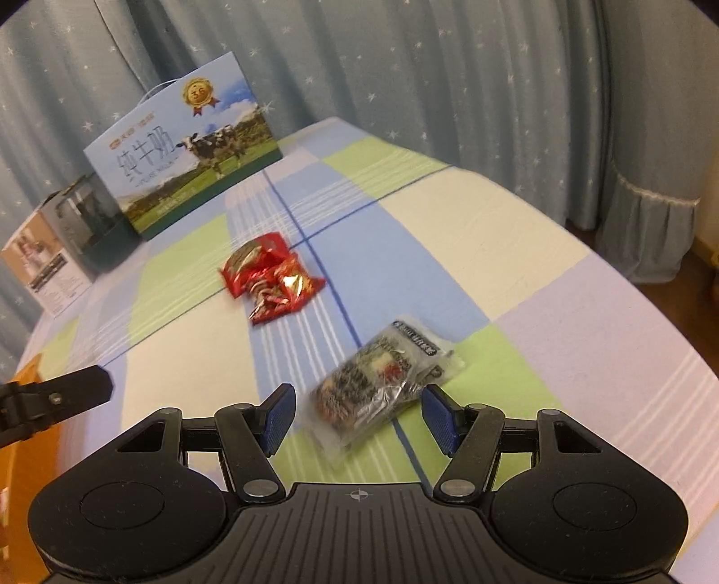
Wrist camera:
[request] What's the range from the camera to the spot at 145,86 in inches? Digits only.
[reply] 17
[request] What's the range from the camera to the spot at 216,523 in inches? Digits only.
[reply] 2
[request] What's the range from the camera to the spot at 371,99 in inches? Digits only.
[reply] 26
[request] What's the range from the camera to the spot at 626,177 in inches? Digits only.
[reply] 30
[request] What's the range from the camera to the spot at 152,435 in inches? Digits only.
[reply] 3
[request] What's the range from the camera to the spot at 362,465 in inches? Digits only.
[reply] 6
